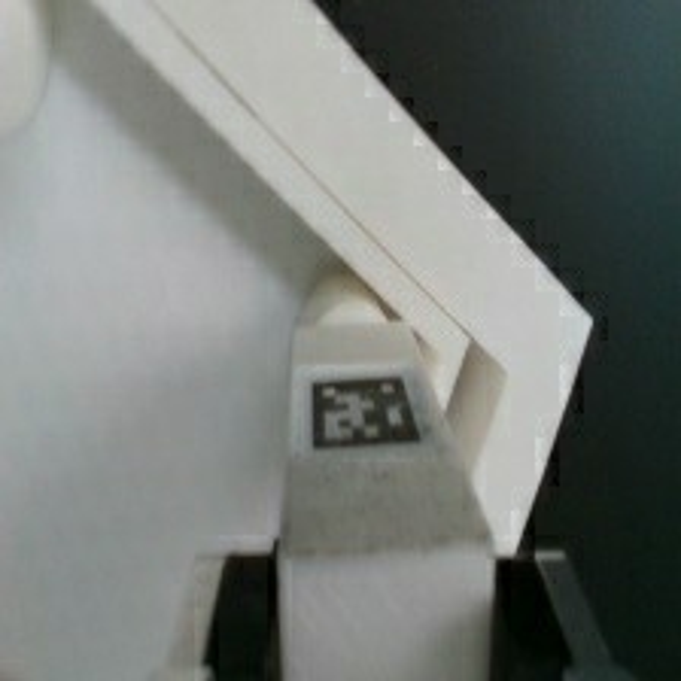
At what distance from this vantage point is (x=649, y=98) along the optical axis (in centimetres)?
16.6

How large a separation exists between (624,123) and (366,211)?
100 millimetres

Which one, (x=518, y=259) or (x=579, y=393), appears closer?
(x=518, y=259)

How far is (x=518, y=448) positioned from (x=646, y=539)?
0.275 ft

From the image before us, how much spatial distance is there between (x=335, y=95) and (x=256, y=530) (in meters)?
0.086

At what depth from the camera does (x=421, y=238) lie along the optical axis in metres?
0.131

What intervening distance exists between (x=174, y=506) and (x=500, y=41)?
136 mm

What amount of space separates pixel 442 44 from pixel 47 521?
15.3 cm

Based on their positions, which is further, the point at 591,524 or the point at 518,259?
the point at 591,524

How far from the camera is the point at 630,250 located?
172 millimetres

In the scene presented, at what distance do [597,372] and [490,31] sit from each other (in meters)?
0.080

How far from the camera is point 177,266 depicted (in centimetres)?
14.9

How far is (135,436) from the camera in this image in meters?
0.154

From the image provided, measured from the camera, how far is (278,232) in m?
0.152

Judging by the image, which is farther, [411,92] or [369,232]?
[411,92]

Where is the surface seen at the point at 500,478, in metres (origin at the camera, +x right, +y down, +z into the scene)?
(0.047, 0.025, 0.146)

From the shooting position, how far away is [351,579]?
6.6cm

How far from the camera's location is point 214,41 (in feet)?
0.387

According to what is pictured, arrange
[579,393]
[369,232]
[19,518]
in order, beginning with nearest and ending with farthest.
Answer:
[369,232]
[19,518]
[579,393]

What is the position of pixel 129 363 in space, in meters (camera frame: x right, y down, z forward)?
(-0.068, 0.005, 0.151)

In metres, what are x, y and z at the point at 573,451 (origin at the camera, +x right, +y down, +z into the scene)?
(0.085, 0.024, 0.180)

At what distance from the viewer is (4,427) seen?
149 mm

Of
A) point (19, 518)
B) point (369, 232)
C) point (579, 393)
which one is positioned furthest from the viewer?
point (579, 393)
